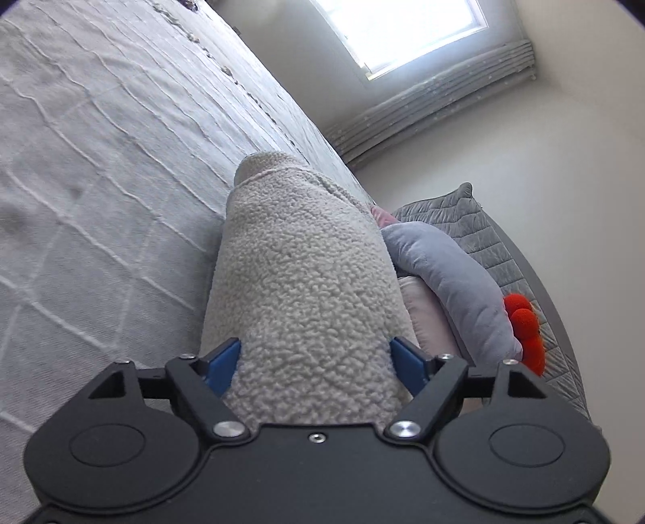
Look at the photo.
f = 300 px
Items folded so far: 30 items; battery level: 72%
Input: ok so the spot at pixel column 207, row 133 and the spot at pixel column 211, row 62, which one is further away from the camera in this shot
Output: spot at pixel column 211, row 62
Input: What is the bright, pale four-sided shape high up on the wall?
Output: A window
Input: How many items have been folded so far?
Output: 30 items
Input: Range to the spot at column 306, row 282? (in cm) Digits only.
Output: 15.5
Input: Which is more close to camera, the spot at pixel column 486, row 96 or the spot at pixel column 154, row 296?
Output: spot at pixel column 154, row 296
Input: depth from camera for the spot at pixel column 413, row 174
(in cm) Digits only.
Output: 221.3
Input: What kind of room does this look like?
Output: A bedroom
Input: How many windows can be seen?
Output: One
